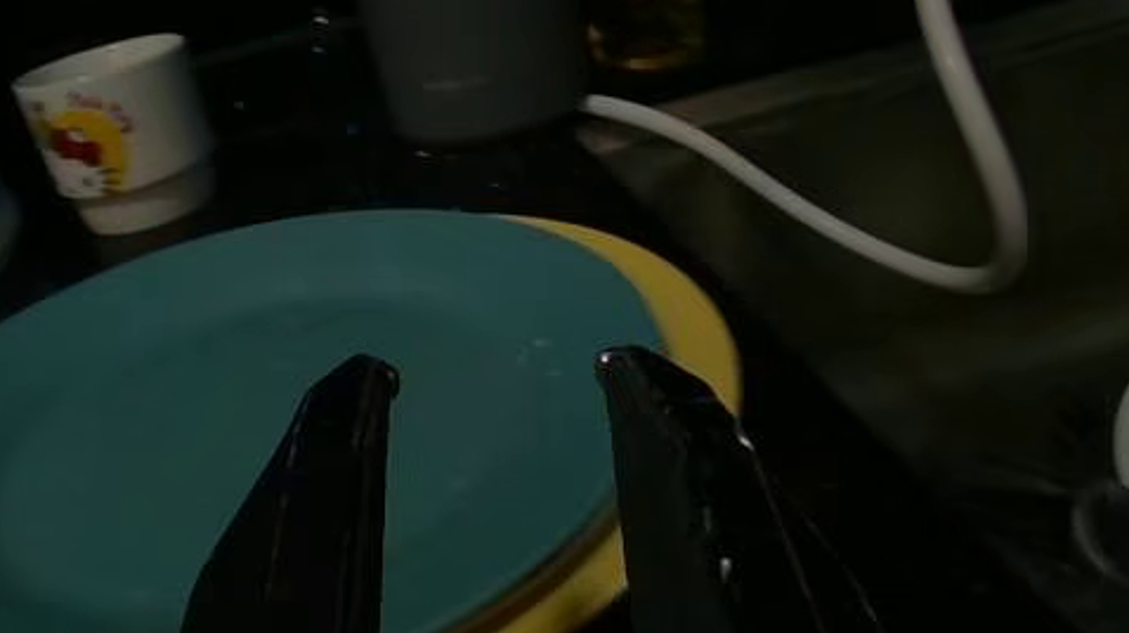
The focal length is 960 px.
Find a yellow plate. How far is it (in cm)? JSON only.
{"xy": [582, 579], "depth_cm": 17.5}
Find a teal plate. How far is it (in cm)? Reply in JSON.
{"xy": [5, 544], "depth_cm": 23.3}
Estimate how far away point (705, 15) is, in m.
0.530
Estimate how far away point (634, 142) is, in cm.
48.5
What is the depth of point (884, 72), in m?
0.504
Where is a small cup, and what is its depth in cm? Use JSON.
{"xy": [109, 109], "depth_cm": 43.2}
